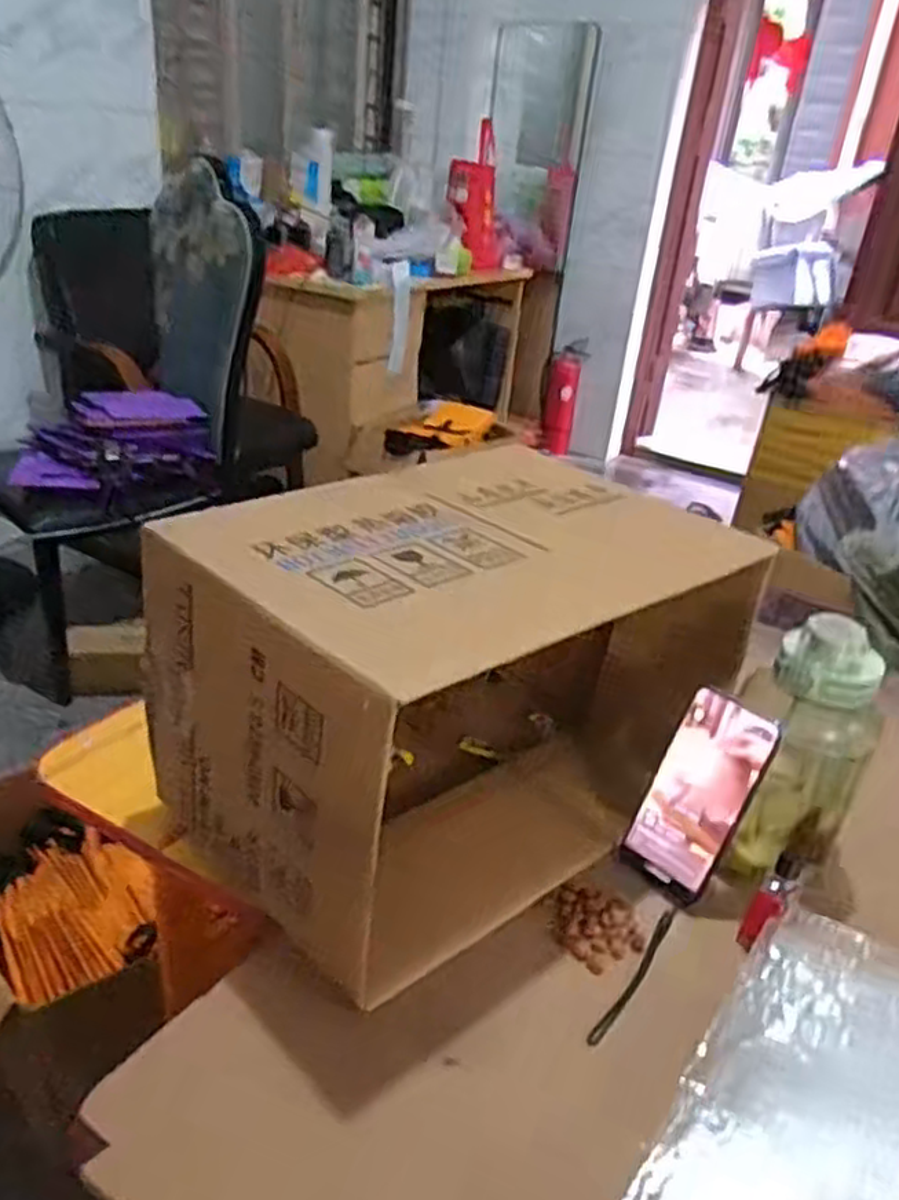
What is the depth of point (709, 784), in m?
0.681
